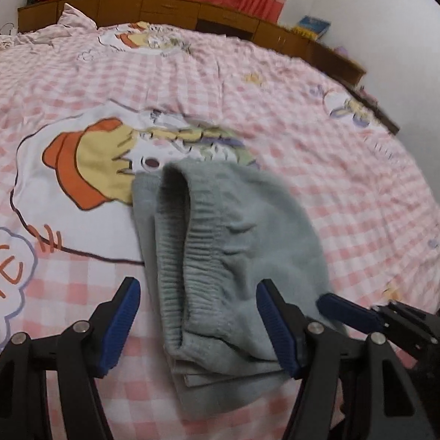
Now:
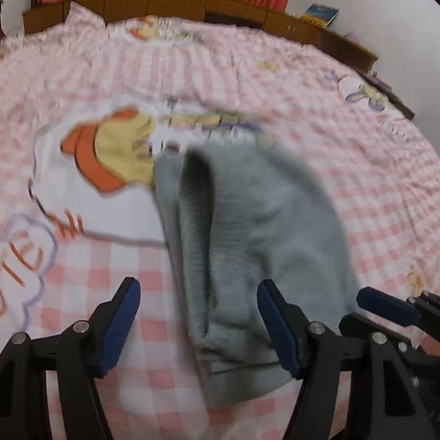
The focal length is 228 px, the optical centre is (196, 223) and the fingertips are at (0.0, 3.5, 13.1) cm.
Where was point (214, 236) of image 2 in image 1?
[187, 249]
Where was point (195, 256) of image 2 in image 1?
[170, 272]
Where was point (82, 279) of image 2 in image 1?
[61, 295]
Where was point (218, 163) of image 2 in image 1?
[195, 179]
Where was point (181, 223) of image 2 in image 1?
[157, 241]
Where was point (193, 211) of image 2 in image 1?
[169, 228]
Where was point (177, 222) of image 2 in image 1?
[152, 239]
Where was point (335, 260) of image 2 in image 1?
[311, 277]
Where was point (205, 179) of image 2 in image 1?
[182, 195]
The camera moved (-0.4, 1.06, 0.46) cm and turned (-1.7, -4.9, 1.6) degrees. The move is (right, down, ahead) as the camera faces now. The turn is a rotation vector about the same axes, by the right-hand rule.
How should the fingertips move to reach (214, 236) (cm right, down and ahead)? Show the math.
In image 1: (187, 249)
Lens distortion: small
Without the rotation = (187, 249) rotated by (1.7, 4.9, -1.6) degrees = (207, 242)
Disparity in x = 207 - 214 = -7 px, too small to triangulate
Estimated depth ≈ 12.9 cm
Right of the camera = (x - centre x) · depth / focal length = (214 - 196) · 12.9 / 228 = 1.0 cm
Down from the camera = (y - centre y) · depth / focal length = (236 - 223) · 12.9 / 228 = 0.7 cm
Offset = (right, down, depth) - fingertips = (1.0, 0.7, 12.9) - (0.0, 3.5, 13.1) = (1.0, -2.8, -0.2) cm
Would closing now pinch that exact spot? no
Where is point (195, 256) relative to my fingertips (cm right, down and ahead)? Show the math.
In image 1: (170, 272)
Lens distortion: small
Without the rotation = (170, 272) rotated by (1.7, 4.9, -1.6) degrees = (191, 265)
Disparity in y = 265 - 256 = 9 px, too small to triangulate
Estimated depth ≈ 13.8 cm
Right of the camera = (x - centre x) · depth / focal length = (195 - 196) · 13.8 / 228 = -0.1 cm
Down from the camera = (y - centre y) · depth / focal length = (256 - 223) · 13.8 / 228 = 2.0 cm
Offset = (right, down, depth) - fingertips = (-0.1, 2.0, 13.8) - (0.0, 3.5, 13.1) = (-0.1, -1.5, 0.7) cm
Would closing now pinch that exact spot? maybe
